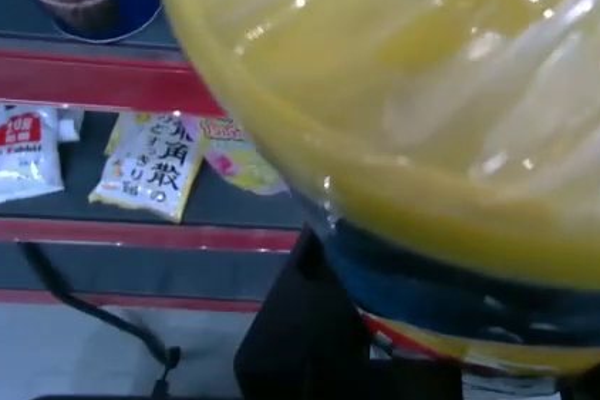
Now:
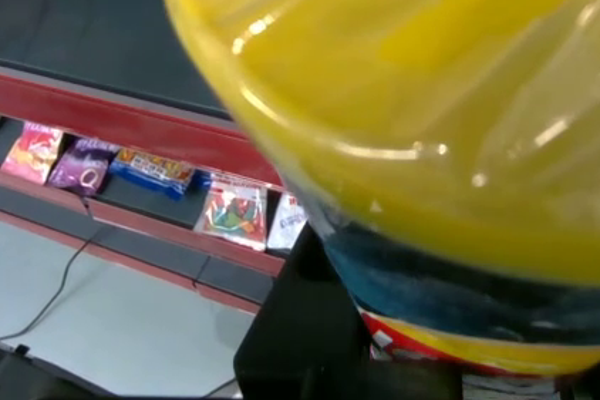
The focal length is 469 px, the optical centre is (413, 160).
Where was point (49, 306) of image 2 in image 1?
out of view
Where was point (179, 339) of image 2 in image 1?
out of view
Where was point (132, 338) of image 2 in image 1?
out of view
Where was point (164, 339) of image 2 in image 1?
out of view
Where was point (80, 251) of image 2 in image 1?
out of view
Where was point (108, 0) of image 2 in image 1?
out of view
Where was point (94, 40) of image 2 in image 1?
out of view
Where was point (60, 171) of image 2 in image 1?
out of view
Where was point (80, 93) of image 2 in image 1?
out of view
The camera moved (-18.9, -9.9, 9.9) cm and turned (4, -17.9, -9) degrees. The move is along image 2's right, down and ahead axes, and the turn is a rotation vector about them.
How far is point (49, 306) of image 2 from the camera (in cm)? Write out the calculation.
In image 1: out of view, so can't triangulate
Depth ~ 120.3 cm
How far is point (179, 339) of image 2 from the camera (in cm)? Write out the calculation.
In image 1: out of view, so can't triangulate
Depth ~ 111.9 cm
